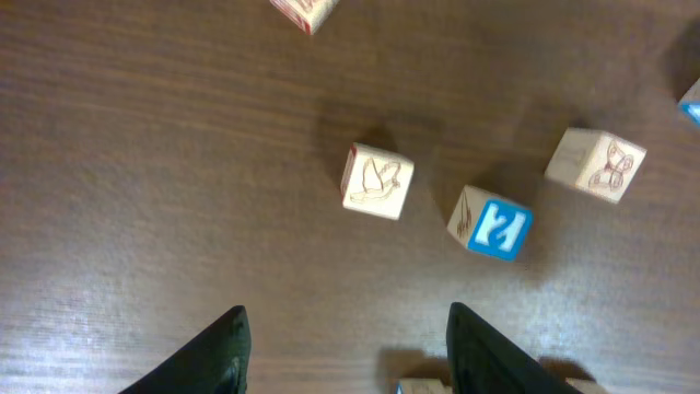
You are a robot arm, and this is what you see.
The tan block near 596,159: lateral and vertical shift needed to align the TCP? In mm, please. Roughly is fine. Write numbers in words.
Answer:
right by one hundred thirty-one millimetres and up by nine millimetres
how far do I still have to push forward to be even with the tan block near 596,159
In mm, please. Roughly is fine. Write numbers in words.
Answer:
one hundred six millimetres
